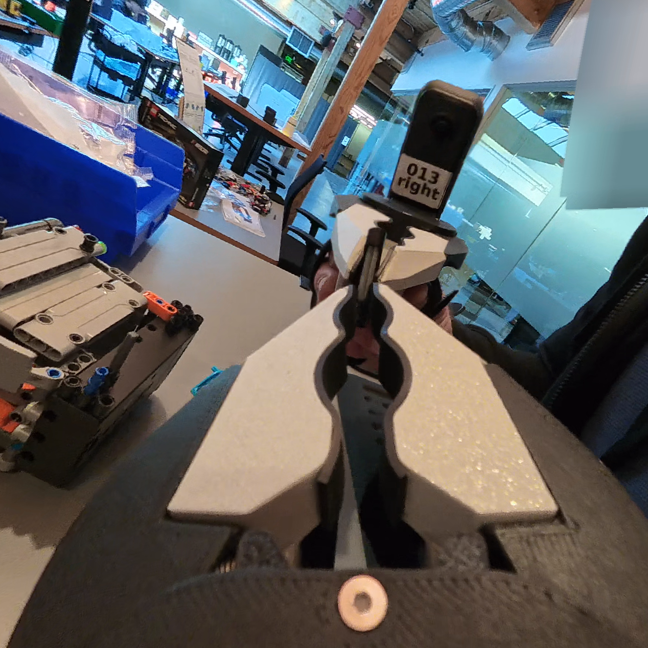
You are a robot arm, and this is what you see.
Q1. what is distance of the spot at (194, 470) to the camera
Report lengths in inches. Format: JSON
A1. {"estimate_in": 2.9}

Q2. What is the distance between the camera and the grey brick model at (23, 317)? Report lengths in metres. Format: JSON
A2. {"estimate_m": 0.201}

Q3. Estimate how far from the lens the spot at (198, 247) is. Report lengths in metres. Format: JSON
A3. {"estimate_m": 0.576}

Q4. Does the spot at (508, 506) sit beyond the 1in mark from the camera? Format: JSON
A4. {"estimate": true}

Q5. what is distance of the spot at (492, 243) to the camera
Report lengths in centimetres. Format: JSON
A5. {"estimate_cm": 375.6}

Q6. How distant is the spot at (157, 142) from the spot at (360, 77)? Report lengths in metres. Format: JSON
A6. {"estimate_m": 3.669}

